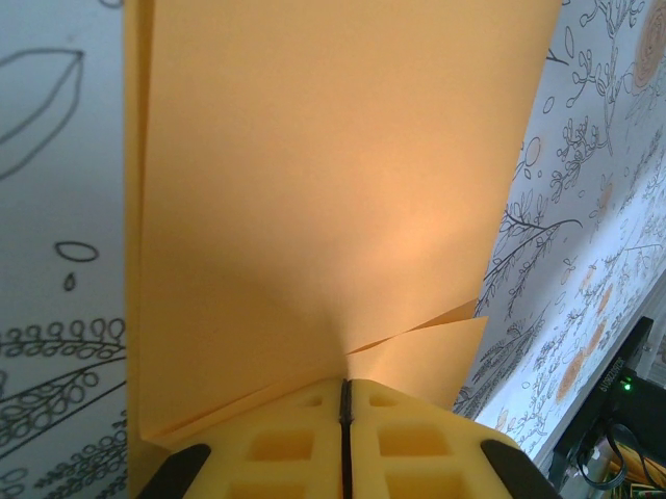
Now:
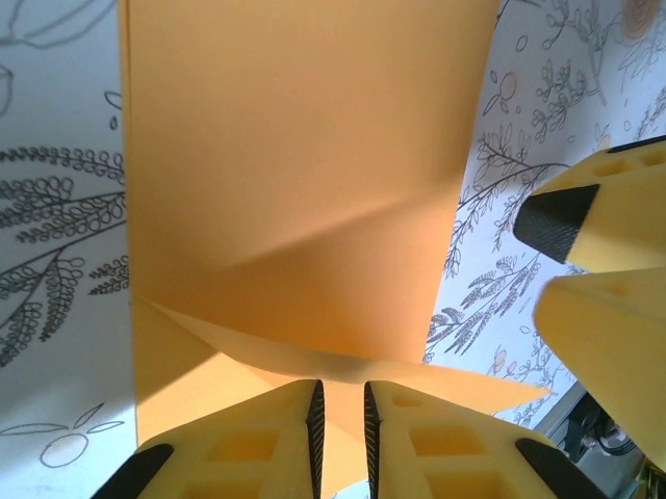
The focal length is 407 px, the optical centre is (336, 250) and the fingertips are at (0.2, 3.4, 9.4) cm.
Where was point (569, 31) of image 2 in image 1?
[590, 87]
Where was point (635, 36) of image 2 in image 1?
[641, 85]
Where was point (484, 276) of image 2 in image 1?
[495, 345]
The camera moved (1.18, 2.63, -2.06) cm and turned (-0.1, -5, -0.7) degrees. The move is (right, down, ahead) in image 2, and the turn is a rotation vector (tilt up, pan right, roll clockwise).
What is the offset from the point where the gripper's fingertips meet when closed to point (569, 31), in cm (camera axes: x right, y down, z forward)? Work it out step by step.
In image 1: (590, 87)
Lens distortion: small
Corrected for the turn = (590, 87) rotated by (0.1, 5, 0.7) degrees = (645, 80)
Shift in x = 645 − 569 = 76 px
Pixels from centre = 645 − 336 = 309 px
Depth = (focal length × move right − pixels from centre × move ahead) / shift = (407 × 1.18 − 309 × (-2.06)) / 76 = (480.26 − (-636.54)) / 76 = 1116.8 / 76 = 14.7 cm
Right of the camera = (x − centre x) × depth / focal length = (569 − 336) × 14.7 / 407 = 8.4 cm
Down from the camera = (y − centre y) × depth / focal length = (31 − 250) × 14.7 / 407 = -7.9 cm
From the fingertips = (right, down, depth) − fingertips = (8.4, -7.9, 14.7) − (0.2, 3.4, 9.4) = (8.2, -11.3, 5.3) cm
Is that point where the fingertips would close? no
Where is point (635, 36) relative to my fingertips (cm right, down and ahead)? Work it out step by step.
In image 1: (641, 85)
Lens distortion: small
Corrected for the turn = (641, 85) rotated by (0.1, 5, 0.7) degrees = (703, 76)
Shift in x = 703 − 635 = 68 px
Pixels from centre = 703 − 336 = 367 px
Depth = (focal length × move right − pixels from centre × move ahead) / shift = (407 × 1.18 − 367 × (-2.06)) / 68 = (480.26 − (-756.02)) / 68 = 1236.28 / 68 = 18.2 cm
Right of the camera ≈ 13.5 cm
Down from the camera ≈ -9.7 cm
From the fingertips = (right, down, depth) − fingertips = (13.5, -9.7, 18.2) − (0.2, 3.4, 9.4) = (13.3, -13.1, 8.8) cm
Is that point where the fingertips would close? no
